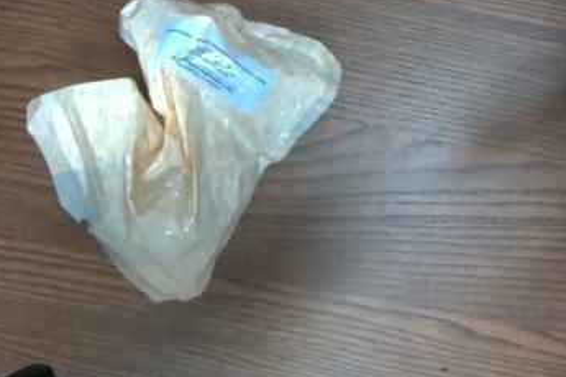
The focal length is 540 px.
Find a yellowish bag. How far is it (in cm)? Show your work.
Position in the image: (159, 163)
Edges: (92, 232), (240, 15)
Span in pixels = √((240 − 92)² + (232 − 15)²) = 263 px
Real span ≈ 15.9 cm
Distance = focal length × real span ÷ span in pixels = 540 × 15.9 ÷ 263 = 32.6 cm
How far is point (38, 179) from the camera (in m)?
0.361
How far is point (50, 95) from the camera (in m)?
0.289
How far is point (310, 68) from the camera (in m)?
0.338
